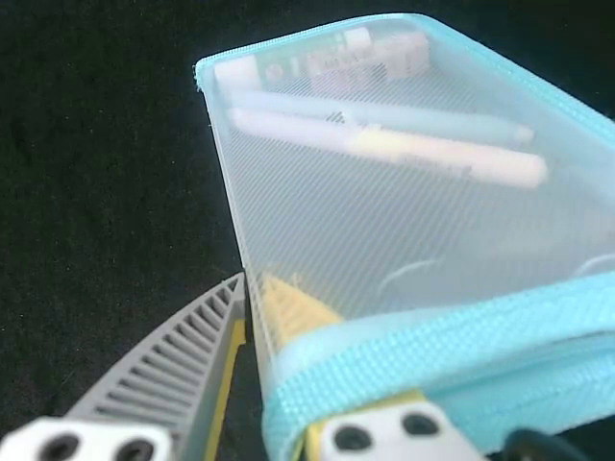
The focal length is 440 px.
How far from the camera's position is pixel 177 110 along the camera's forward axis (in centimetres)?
24.8

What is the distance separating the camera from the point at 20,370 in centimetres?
24.6

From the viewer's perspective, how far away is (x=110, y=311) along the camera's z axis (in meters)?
0.251

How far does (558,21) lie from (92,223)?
29.9 centimetres

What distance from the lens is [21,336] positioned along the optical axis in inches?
9.90

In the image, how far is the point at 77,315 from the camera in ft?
0.825

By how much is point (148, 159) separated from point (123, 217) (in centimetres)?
3.5

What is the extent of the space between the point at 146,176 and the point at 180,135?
0.030 m

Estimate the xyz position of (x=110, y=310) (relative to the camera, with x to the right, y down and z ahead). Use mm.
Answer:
(-107, 49, 251)

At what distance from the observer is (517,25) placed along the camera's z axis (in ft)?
0.866

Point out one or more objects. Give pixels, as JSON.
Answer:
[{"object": "pouch", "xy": [384, 231]}]

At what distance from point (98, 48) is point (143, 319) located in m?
0.160

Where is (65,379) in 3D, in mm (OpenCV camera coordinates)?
(-130, 87, 247)

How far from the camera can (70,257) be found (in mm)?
250

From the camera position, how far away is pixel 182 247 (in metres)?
0.250
